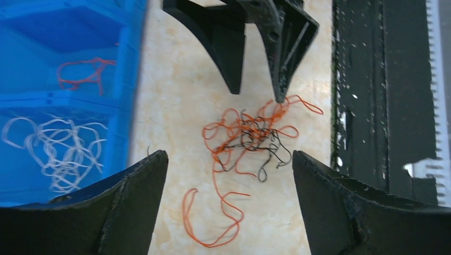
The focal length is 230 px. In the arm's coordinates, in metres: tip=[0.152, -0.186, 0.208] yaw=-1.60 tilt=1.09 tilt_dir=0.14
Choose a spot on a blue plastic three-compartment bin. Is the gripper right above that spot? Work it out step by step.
Blue plastic three-compartment bin: pixel (57, 32)
Spot straight below the gripper: (270, 166)
Error right in the image ≈ -0.358 m
Error up in the image ≈ 0.235 m
Image right, in the arm's axes = (cos(yaw), sin(yaw)) = (cos(-1.60), sin(-1.60)) = (-0.029, -1.000)
Image up, in the arm's axes = (-sin(yaw), cos(yaw)) = (1.000, -0.029)
Move = error right × image right + error up × image up = -0.358 × (-0.029, -1.000) + 0.235 × (1.000, -0.029) = (0.245, 0.351) m
Goal = tip + move = (0.152, -0.186) + (0.245, 0.351) = (0.397, 0.165) m
Distance to move = √(0.245² + 0.351²) = 0.428 m
Lined up (within 0.02 m)? 0.428 ≥ 0.02, so no
